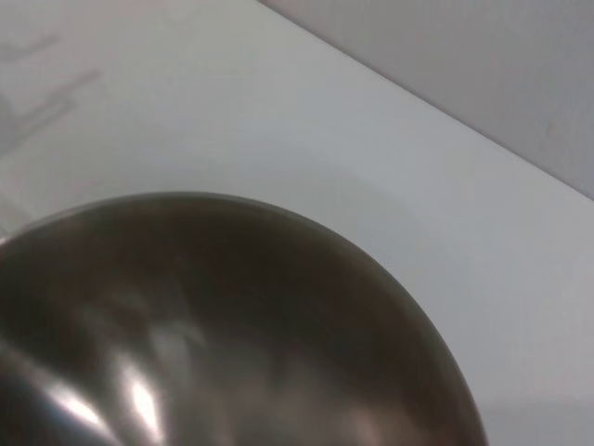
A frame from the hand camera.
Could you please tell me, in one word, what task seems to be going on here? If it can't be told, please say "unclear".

Unclear

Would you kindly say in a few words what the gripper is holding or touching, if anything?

Can't tell; no gripper is visible

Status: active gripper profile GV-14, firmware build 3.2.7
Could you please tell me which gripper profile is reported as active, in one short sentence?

The active gripper profile is GV-14.

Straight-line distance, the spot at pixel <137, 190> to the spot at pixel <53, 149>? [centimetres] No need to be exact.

It comes to 6 cm.

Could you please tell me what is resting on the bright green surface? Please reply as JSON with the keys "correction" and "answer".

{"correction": "The surface is white or pale grey, not bright green.", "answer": "A dark, shiny, rounded metallic-looking object is seen against it."}

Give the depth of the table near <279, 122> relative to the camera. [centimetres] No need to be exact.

Approximately 37 cm.

